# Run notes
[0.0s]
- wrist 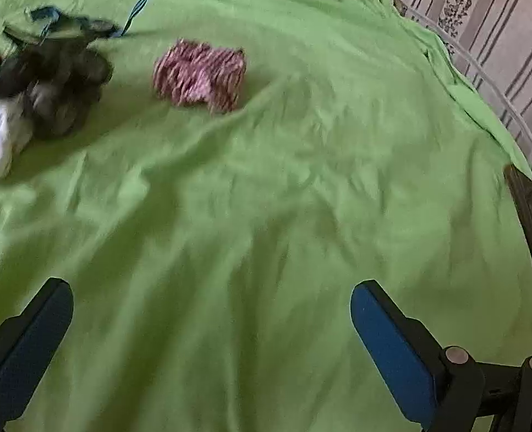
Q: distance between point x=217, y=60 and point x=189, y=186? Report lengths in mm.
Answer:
120 mm
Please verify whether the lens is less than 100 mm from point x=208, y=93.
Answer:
no
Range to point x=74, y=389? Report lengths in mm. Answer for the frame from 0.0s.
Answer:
122 mm
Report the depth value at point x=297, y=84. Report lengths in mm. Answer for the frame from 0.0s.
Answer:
307 mm
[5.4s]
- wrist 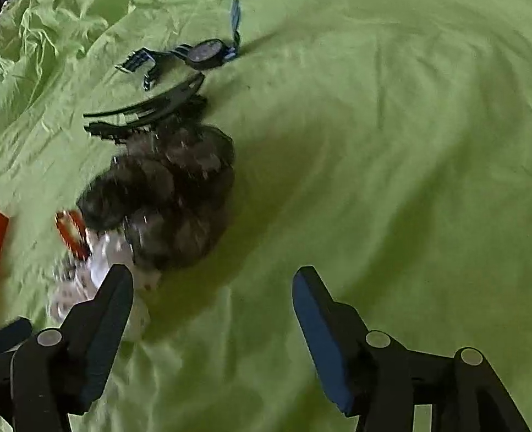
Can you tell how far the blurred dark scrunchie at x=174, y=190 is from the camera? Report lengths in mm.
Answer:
174 mm
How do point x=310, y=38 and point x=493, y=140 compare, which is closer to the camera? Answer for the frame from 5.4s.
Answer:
point x=493, y=140
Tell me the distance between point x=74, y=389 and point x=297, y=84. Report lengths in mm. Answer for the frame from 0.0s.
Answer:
301 mm
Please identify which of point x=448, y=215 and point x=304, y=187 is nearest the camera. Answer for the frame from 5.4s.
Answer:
point x=448, y=215
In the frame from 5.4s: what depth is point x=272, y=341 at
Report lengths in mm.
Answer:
157 mm
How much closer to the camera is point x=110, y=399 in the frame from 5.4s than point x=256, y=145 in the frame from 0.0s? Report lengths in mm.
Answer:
75 mm
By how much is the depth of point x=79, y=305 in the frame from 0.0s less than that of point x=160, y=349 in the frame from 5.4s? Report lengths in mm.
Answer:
32 mm
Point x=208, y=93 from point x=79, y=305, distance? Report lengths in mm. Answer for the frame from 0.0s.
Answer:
175 mm
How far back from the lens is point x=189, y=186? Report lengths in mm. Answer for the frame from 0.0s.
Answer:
215 mm
